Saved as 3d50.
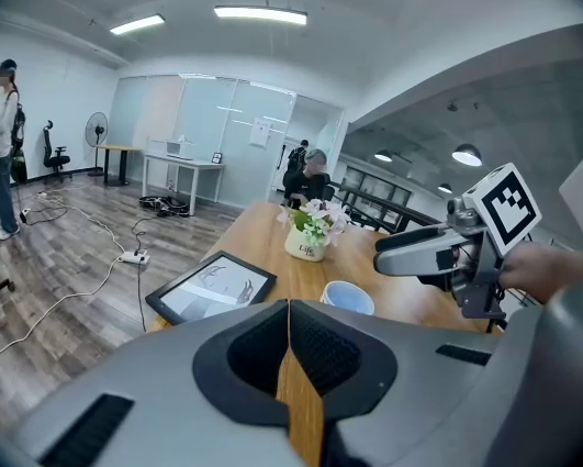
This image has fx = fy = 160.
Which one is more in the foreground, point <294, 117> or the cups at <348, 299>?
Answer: Looks like the cups at <348, 299>.
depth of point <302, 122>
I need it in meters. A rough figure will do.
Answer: About 3.1 meters.
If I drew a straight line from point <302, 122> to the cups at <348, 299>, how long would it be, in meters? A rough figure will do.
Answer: About 3.8 meters apart.
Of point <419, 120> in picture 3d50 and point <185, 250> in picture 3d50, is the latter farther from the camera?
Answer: no
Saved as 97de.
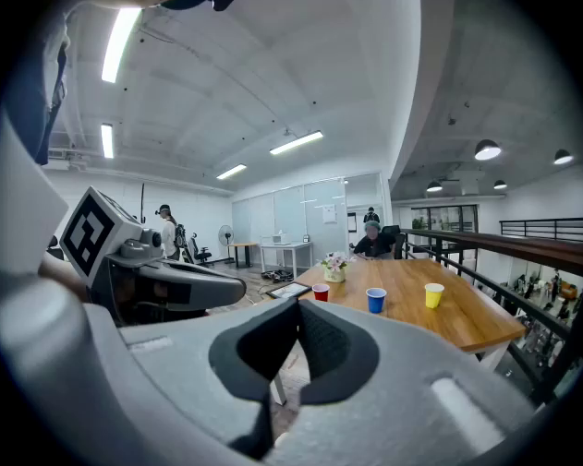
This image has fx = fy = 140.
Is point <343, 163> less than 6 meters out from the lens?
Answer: yes
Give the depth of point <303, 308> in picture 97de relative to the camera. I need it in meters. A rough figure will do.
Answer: 0.1 meters from the camera.
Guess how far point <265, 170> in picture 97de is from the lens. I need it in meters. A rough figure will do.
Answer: Depth: 4.6 meters.
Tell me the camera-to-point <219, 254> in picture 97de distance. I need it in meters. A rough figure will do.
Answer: I'd say 5.0 meters.
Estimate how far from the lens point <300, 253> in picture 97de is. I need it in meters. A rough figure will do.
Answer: 4.0 meters or so.
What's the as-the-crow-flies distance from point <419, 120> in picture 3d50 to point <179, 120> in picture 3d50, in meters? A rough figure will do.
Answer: Approximately 5.1 meters.
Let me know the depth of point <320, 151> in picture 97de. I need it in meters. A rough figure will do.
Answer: Approximately 3.6 meters.
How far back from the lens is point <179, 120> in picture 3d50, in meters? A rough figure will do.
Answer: 2.5 meters.
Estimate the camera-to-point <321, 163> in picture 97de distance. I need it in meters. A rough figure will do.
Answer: Point <321, 163> in picture 97de sits about 3.6 meters away.
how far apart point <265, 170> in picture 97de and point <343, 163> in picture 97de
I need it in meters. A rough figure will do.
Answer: Somewhere around 2.7 meters.
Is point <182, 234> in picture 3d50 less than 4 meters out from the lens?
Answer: yes
